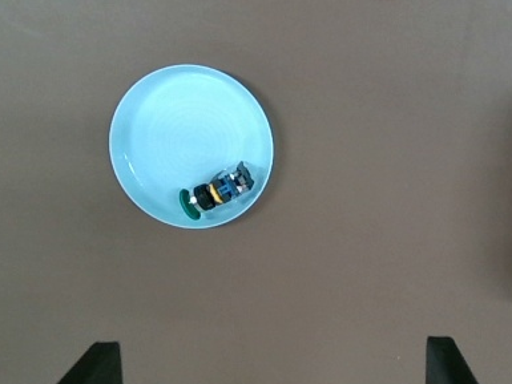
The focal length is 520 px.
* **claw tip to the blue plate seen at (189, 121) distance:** 0.446 metres
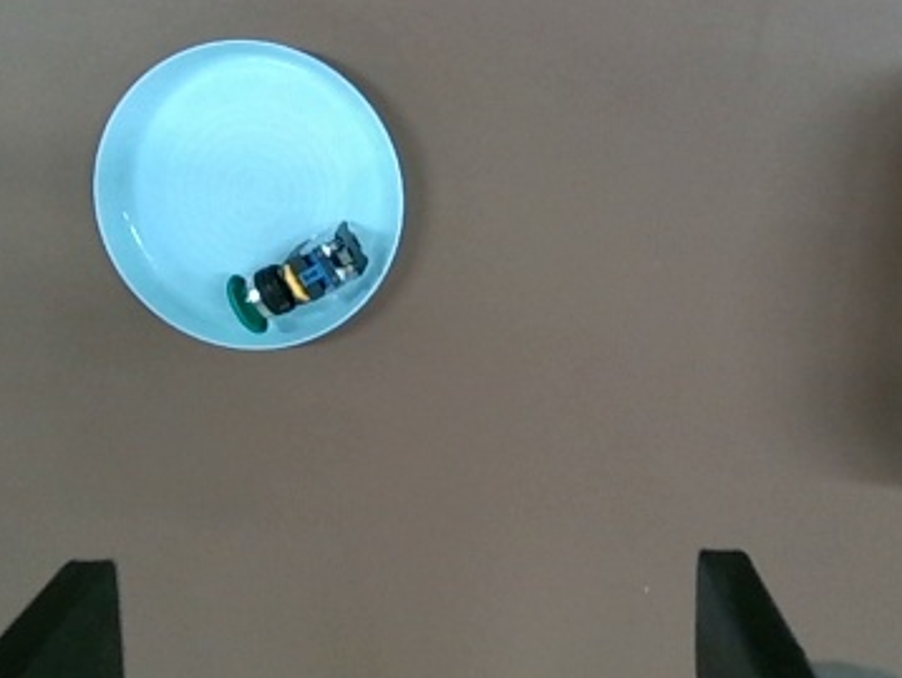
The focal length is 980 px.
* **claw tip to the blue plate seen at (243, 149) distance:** 0.448 metres
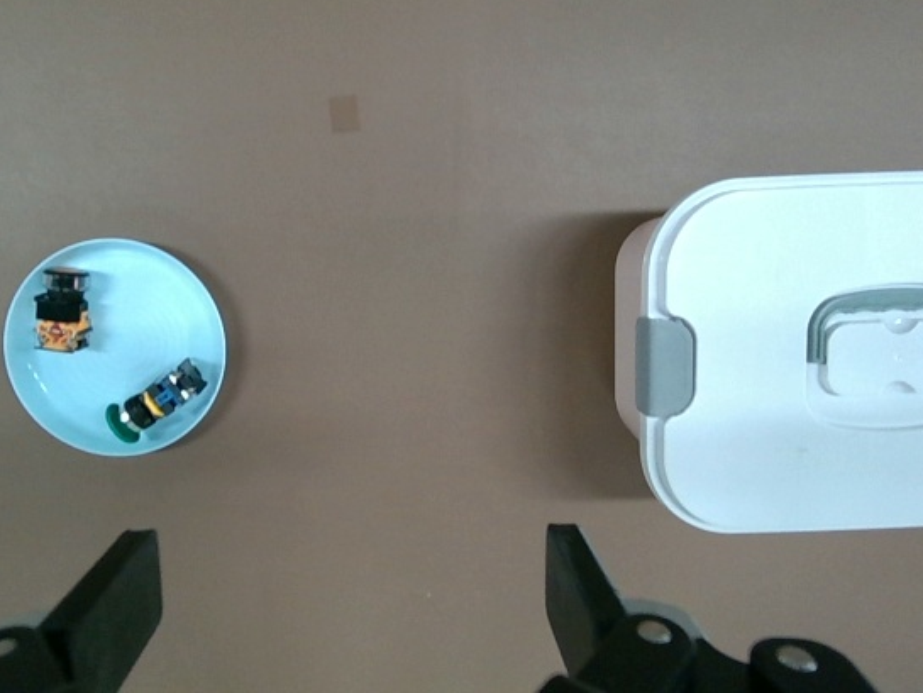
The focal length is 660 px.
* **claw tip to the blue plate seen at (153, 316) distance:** 0.444 metres
